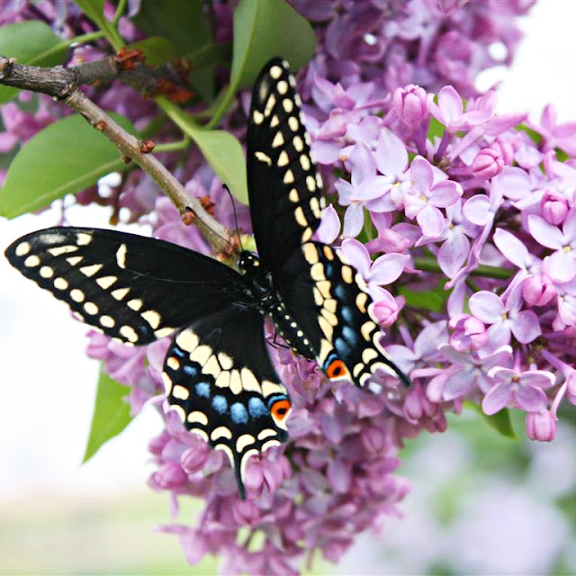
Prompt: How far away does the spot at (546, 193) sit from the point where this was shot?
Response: I'd estimate 0.269 meters.

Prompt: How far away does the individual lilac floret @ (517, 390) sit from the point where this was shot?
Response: I'd estimate 0.269 meters.

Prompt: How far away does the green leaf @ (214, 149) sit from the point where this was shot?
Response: I'd estimate 0.291 meters.

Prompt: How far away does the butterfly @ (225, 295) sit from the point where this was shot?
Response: I'd estimate 0.280 meters.

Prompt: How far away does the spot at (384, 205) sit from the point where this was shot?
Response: I'd estimate 0.267 meters.

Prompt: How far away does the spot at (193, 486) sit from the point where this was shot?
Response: I'd estimate 0.320 meters.

